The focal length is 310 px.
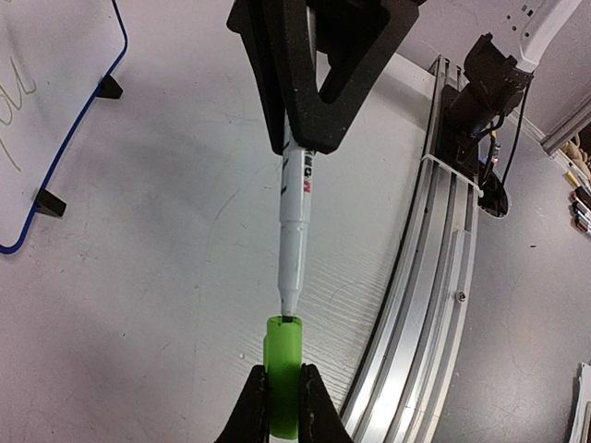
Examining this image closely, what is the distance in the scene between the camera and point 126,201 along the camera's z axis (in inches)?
10.26

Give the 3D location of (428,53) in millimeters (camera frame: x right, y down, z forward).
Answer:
(278, -320, 524)

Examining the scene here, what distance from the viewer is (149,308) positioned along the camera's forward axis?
8.86 inches

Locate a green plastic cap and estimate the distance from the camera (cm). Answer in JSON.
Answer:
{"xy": [283, 365], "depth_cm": 8.8}

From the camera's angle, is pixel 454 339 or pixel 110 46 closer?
pixel 454 339

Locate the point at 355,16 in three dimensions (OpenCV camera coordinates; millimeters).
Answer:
(28, -80, 107)

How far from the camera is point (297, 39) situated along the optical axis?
0.092m

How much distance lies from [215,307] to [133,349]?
0.246 ft

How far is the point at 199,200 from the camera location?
11.01 inches

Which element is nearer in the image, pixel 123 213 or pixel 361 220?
pixel 123 213

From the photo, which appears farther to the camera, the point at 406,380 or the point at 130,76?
the point at 130,76

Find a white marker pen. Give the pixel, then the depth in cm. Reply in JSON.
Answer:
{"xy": [294, 222], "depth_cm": 9.7}

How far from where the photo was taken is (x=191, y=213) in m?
0.272

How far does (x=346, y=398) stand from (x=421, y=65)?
0.588 metres

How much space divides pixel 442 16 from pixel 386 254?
18.79 inches

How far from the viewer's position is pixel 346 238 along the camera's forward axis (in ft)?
0.984

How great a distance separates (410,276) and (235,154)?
214 millimetres

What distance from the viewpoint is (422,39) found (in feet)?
1.670

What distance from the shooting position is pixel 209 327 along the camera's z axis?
0.231 m
